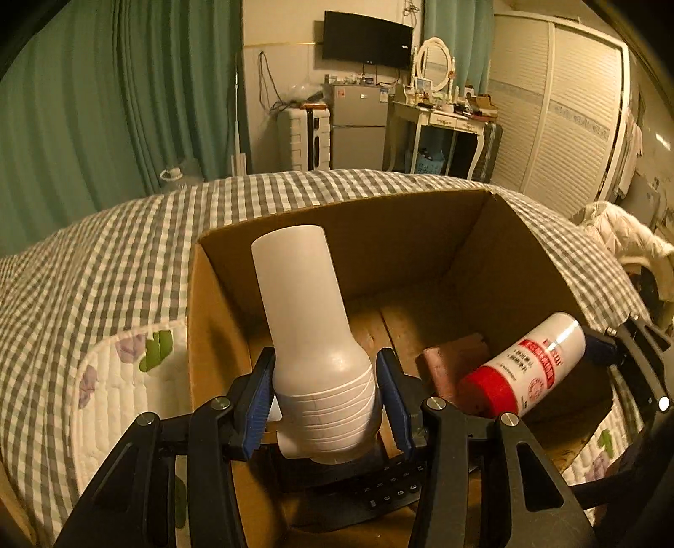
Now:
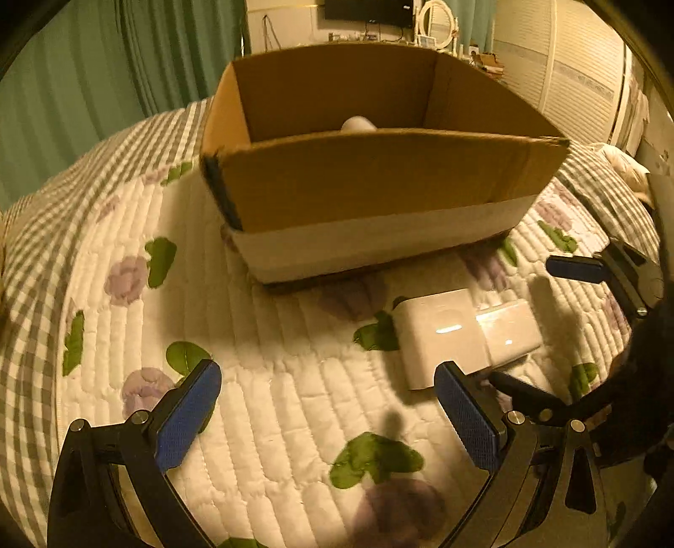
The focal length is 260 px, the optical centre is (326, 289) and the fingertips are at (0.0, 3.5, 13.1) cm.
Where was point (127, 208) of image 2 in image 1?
[108, 396]
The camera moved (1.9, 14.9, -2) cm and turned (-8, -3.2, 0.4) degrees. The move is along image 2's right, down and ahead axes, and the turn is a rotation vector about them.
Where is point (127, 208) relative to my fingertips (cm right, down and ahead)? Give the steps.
Match in image 1: (108, 396)
Lens distortion: too large to triangulate
Depth ~ 18.8 cm
Right of the camera ~ -19.4 cm
Down from the camera ~ -7.8 cm
From the fingertips = (right, down, depth) - fingertips = (-19.4, -7.8, 18.8) - (0.0, 3.5, 13.1) = (-19.4, -11.3, 5.7) cm
If I closed now, would that point be between the fingertips? no
